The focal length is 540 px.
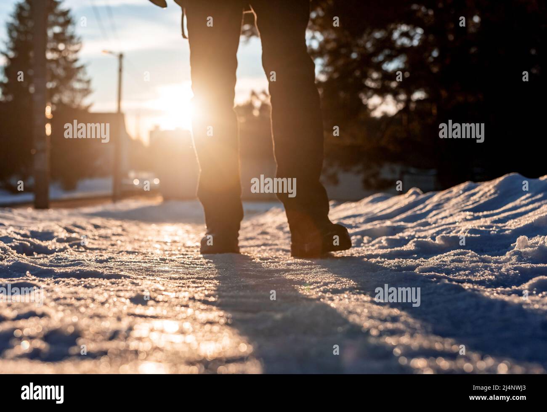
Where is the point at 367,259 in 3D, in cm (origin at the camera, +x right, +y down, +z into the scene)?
(49, 28, 283)

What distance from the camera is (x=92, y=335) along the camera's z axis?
1370mm

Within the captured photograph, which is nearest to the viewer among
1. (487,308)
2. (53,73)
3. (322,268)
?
(487,308)

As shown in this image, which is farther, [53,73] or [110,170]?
[110,170]

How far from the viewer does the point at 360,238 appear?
3883mm

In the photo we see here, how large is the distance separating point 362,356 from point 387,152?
14026 millimetres

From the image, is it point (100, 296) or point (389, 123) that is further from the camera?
point (389, 123)

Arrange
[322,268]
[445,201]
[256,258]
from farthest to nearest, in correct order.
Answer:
1. [445,201]
2. [256,258]
3. [322,268]

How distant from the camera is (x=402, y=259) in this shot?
109 inches

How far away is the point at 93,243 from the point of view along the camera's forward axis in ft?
12.4

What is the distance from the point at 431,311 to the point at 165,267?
4.39 feet

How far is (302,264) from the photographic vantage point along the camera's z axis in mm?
2658

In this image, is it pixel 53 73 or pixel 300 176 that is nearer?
pixel 300 176

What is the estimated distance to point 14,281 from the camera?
207cm

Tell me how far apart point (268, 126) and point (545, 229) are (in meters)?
28.0

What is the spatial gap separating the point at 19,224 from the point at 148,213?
8087mm

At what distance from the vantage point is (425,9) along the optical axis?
42.4 feet

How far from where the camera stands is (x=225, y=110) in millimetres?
3355

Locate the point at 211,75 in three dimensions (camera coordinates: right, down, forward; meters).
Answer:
(-0.38, -0.81, 3.34)

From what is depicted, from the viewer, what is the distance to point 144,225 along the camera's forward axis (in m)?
7.26

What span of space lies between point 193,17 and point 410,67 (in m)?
10.6

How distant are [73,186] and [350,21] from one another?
1235 inches
